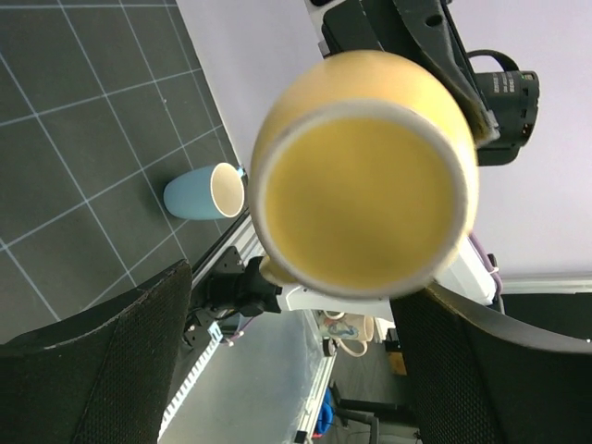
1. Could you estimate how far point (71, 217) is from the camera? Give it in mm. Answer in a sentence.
Its depth is about 428 mm.
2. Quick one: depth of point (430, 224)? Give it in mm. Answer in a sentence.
I'd say 94 mm.
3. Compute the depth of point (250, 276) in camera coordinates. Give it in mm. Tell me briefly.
572 mm.
